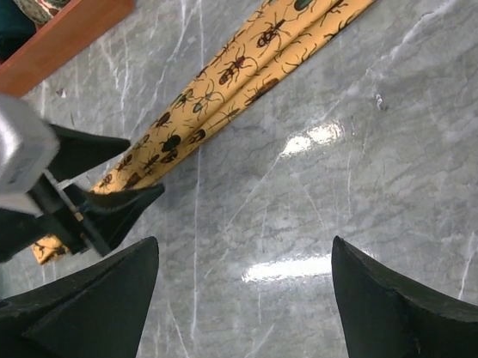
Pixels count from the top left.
The fingertips would draw level with the tray at (60,44) after a forward move of 27.3 cm.
The lateral move that lines the hand up with the tray at (60,44) is 20.2 cm to the left.
